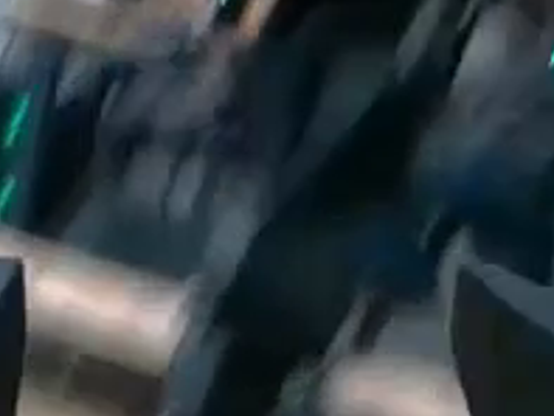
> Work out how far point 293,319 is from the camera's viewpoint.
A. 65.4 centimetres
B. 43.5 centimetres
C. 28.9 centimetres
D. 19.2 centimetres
A. 65.4 centimetres
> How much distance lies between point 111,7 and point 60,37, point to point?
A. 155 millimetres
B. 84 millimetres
A. 155 millimetres
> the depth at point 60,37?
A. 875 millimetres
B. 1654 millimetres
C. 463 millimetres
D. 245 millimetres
B. 1654 millimetres
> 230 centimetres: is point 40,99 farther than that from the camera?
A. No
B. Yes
A. No
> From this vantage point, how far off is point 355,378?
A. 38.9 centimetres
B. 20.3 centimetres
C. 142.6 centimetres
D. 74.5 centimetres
D. 74.5 centimetres
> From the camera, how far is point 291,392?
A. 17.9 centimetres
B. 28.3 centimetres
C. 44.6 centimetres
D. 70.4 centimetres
D. 70.4 centimetres
